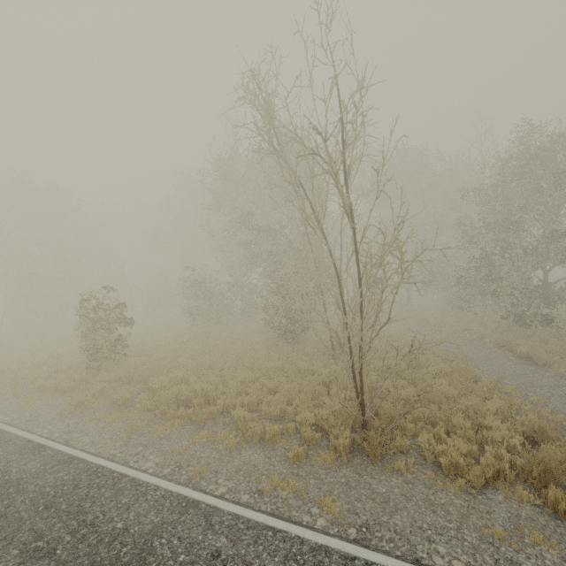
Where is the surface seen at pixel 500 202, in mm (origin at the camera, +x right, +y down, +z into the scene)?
(11416, -4191, 14820)

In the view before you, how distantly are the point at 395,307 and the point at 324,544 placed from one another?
2469 centimetres

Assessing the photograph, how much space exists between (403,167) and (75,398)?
2728 centimetres

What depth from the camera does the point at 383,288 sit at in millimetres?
6547

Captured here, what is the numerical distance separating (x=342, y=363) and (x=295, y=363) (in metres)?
2.05

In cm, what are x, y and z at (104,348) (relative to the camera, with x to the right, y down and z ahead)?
(-756, 279, 1200)

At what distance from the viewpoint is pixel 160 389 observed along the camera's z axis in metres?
10.1

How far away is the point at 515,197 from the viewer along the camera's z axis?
15.3m

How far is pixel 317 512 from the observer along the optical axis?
16.3 ft

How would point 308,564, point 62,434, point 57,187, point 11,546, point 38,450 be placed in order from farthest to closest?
point 57,187, point 62,434, point 38,450, point 11,546, point 308,564

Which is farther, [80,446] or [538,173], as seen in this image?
[538,173]

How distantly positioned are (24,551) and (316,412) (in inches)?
237

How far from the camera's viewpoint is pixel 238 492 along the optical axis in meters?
5.47

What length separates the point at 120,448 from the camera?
700 centimetres

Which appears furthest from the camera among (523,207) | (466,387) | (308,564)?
(523,207)

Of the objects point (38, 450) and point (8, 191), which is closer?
point (38, 450)

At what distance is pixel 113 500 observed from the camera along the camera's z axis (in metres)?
5.16

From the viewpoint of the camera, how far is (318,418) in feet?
25.2

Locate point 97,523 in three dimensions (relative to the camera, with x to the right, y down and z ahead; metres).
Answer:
(-3.04, 3.96, 4.64)

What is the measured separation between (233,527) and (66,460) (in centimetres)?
447

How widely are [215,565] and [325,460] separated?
3056 millimetres

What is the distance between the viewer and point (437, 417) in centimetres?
759

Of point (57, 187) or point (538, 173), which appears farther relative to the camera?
point (57, 187)
